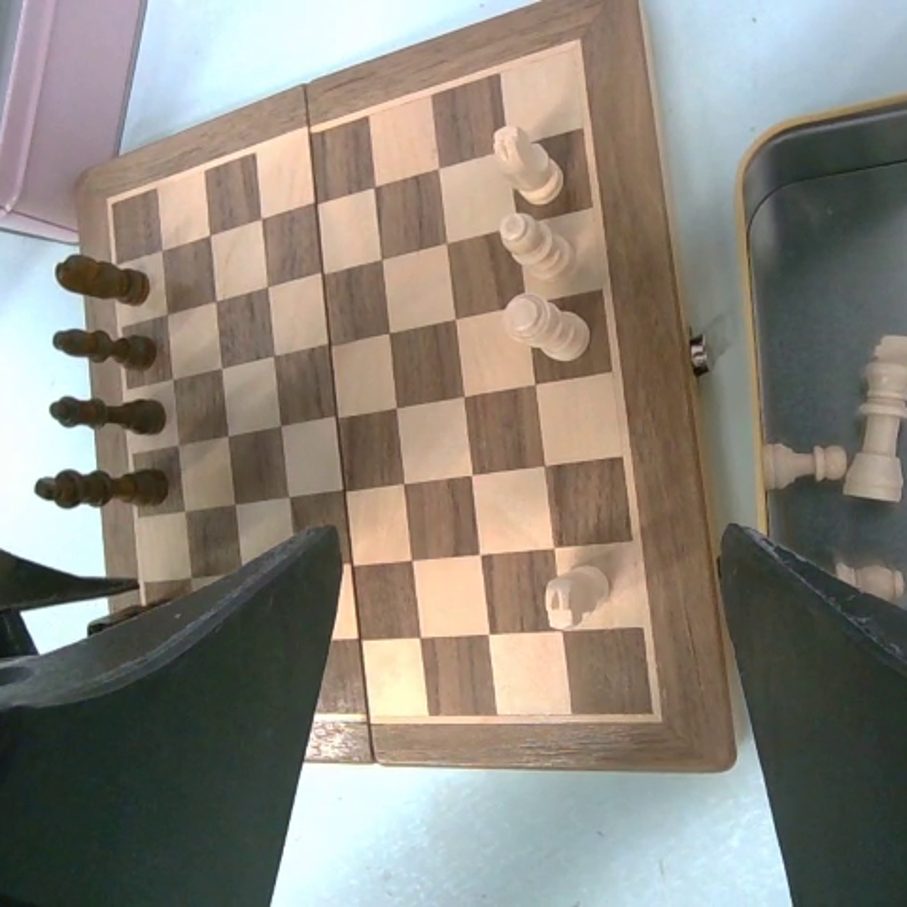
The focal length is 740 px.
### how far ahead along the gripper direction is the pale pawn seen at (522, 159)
Around 14.7 cm.

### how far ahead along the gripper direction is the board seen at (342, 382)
Around 13.4 cm.

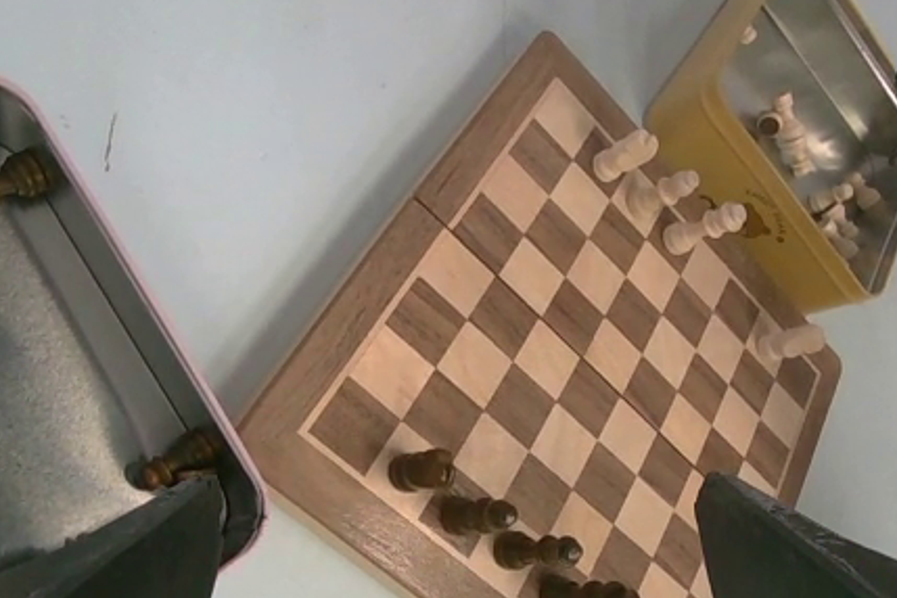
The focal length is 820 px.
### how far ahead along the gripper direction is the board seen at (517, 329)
Around 18.3 cm.

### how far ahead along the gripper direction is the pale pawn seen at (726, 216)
Around 24.9 cm.

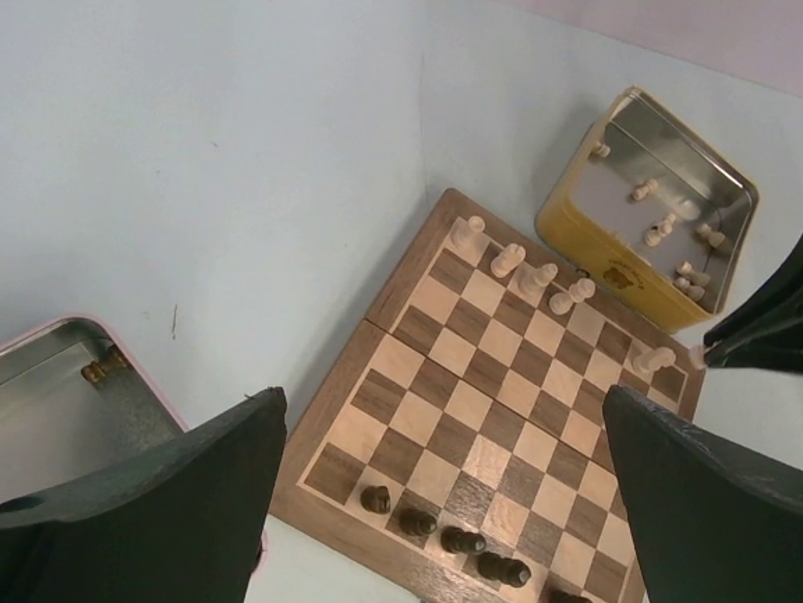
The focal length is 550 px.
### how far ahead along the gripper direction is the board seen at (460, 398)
Around 13.1 cm.

